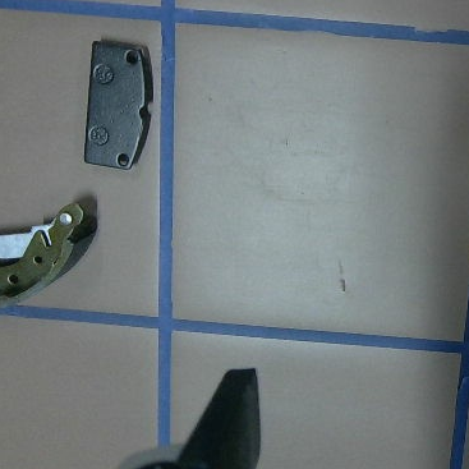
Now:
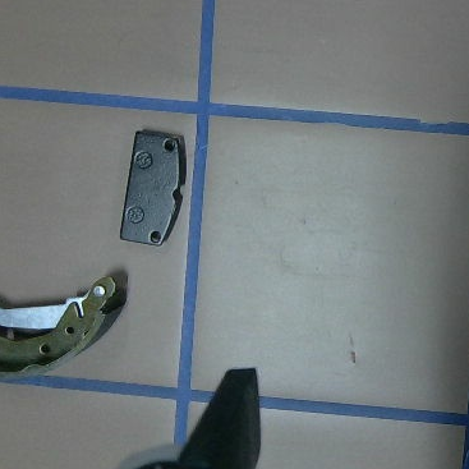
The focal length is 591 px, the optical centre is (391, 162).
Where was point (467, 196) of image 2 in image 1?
[466, 113]
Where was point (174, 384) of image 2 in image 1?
[154, 313]
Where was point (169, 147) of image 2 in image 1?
[131, 60]
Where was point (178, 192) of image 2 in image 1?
[145, 110]
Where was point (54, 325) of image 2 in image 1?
[21, 254]
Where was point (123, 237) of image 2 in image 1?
[87, 160]
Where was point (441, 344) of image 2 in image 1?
[436, 272]
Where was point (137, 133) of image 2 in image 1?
[94, 44]
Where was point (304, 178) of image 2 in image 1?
[286, 94]
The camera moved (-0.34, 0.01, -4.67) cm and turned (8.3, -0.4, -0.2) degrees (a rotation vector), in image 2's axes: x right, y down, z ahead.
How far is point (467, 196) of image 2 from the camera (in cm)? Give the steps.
Same point in image 1: (466, 113)
Lens distortion: small
Corrected for the turn = (466, 113) rotated by (-8.3, 0.4, 0.2) degrees = (470, 199)
Disparity in x = 470 - 467 = 3 px, too small to triangulate
Depth by eye ~ 47.9 cm
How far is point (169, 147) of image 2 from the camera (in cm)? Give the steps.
Same point in image 1: (131, 60)
Lens distortion: small
Corrected for the turn = (131, 60) rotated by (-8.3, 0.4, 0.2) degrees = (140, 146)
Disparity in x = 140 - 169 = -29 px
Pixels from centre = 140 - 391 = -251 px
Depth = (focal length * move right - pixels from centre * move ahead) / disparity = (591 * (-0.34) - (-251) * (-4.67)) / (-29) = (-200.94 - 1172.17) / (-29) = -1373.11 / (-29) = 47.3 cm
